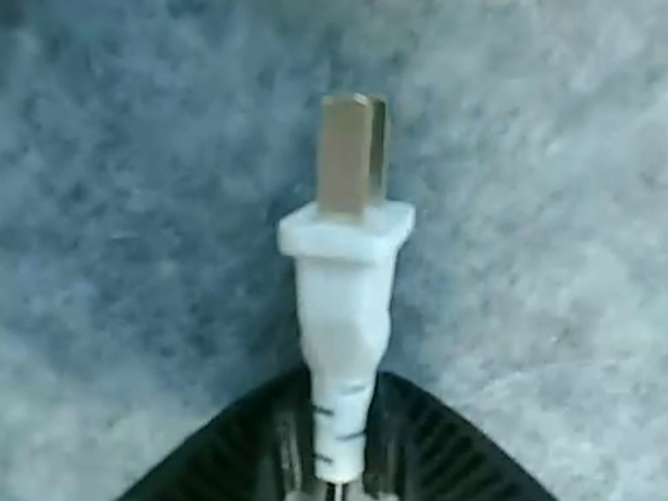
The white two-prong plug at pixel (343, 282) lies at roughly 10.2 cm from the camera.
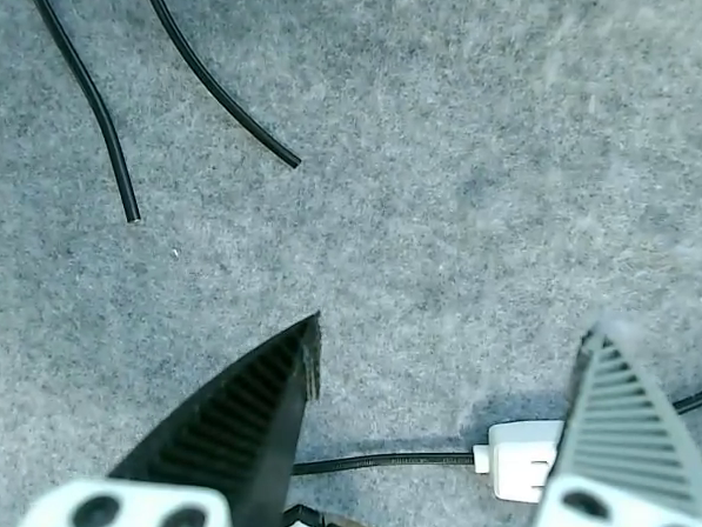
The white outlet socket at pixel (519, 457) lies at roughly 23.2 cm from the camera.
